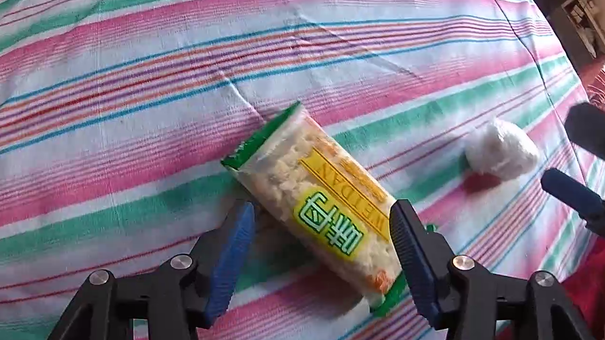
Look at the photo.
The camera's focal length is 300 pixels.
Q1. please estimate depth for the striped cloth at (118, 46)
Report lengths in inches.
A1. 5.5in

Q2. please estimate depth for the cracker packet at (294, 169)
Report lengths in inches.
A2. 5.0in

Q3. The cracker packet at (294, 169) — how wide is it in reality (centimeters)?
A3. 4.4cm

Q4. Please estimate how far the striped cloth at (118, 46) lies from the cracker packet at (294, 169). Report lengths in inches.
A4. 5.0in

